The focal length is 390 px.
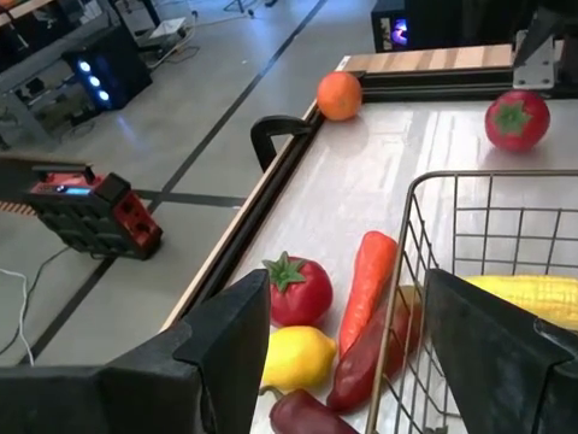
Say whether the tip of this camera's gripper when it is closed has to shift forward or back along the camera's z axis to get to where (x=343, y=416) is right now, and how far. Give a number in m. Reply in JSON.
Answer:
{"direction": "forward", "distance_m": 0.201}

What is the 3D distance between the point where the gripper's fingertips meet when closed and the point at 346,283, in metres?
0.302

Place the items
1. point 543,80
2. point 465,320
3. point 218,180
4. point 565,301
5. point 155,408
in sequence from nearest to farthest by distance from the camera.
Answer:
point 155,408 → point 465,320 → point 565,301 → point 543,80 → point 218,180

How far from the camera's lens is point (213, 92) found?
9.871 ft

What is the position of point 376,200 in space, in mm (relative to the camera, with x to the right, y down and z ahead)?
(108, -20, 478)

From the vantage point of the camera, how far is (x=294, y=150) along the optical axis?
0.586 m

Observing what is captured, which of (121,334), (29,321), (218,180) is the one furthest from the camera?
(218,180)

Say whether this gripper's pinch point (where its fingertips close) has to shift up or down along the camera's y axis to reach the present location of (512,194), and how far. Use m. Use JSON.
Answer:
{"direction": "up", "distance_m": 0.045}

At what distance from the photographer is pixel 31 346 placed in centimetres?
163.0

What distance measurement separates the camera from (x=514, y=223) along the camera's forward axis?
1.295 feet

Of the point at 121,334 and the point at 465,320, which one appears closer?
the point at 465,320

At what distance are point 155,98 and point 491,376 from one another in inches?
136.24

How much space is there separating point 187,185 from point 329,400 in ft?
6.539

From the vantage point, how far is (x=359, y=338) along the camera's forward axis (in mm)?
329

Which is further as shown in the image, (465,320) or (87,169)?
(87,169)

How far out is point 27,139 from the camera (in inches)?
127.93

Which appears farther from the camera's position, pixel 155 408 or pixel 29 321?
pixel 29 321

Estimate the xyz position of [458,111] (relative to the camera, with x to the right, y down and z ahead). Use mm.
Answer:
(250, -155, 561)

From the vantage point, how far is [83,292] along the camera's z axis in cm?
177.9

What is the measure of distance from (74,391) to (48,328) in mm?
1968

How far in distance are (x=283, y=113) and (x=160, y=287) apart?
52.91 inches

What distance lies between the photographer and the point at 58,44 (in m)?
3.000

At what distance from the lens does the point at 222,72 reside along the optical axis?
3.225 meters

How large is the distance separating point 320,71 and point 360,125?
235.4 centimetres

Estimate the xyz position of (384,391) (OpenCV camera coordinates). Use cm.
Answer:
(7.9, 14.3, 31.4)

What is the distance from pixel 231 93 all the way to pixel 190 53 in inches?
47.42

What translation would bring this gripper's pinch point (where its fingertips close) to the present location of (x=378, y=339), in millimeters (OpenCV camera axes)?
(58, 81, 208)
